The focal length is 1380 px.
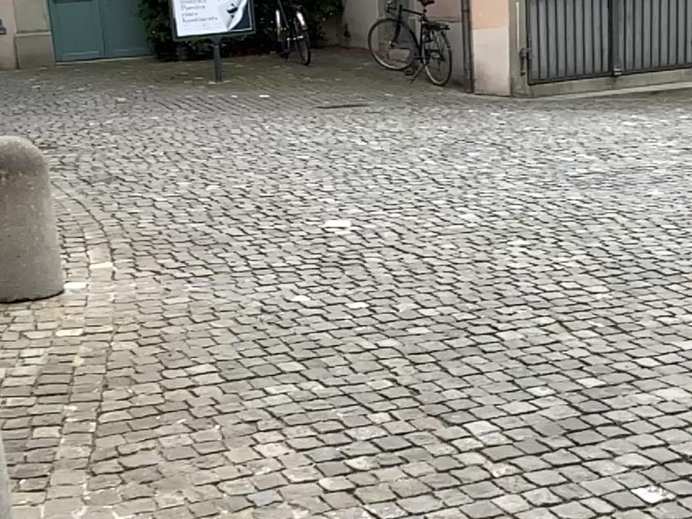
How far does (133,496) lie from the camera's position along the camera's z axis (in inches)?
149

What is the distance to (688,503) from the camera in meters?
3.66

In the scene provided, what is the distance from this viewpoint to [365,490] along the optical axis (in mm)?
3781

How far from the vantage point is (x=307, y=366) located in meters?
4.86

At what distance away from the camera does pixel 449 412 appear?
440cm
